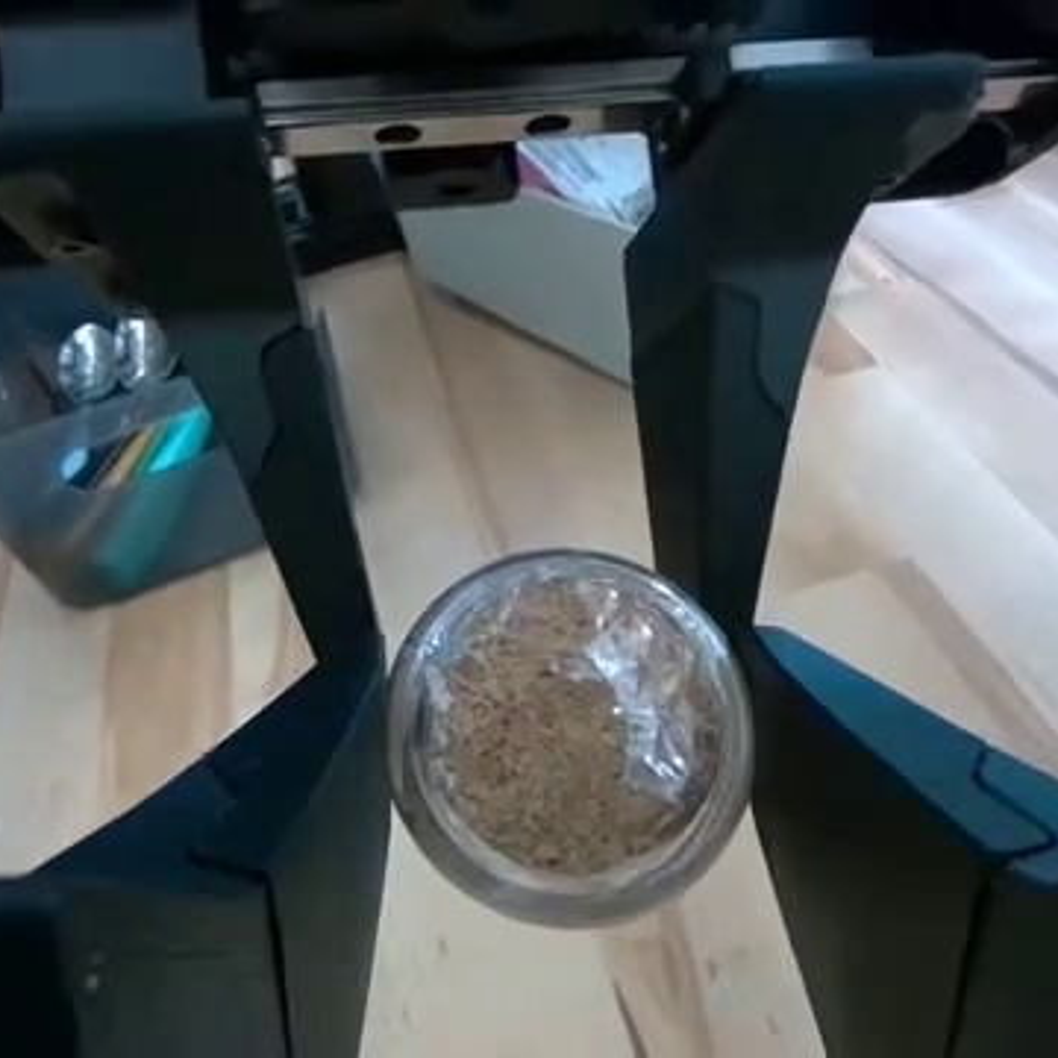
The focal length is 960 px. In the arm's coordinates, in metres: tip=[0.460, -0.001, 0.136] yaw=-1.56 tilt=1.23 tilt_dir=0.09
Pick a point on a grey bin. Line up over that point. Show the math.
Grey bin: pixel (121, 533)
Spot straight below the gripper: (583, 685)
Error right in the picture: about -0.162 m
Error up in the picture: about 0.174 m
Picture right, in the arm's axes = (cos(yaw), sin(yaw)) = (cos(-1.56), sin(-1.56)) = (0.011, -1.000)
Picture up, in the arm's axes = (-sin(yaw), cos(yaw)) = (1.000, 0.011)
Move = error right * picture right + error up * picture up = -0.162 * (0.011, -1.000) + 0.174 * (1.000, 0.011) = (0.172, 0.164) m
Target = tip + move = (0.460, -0.001) + (0.172, 0.164) = (0.632, 0.163) m
Distance to move = sqrt(0.172^2 + 0.164^2) = 0.238 m
Lined up already (within 0.02 m)? 0.238 >= 0.02, so no
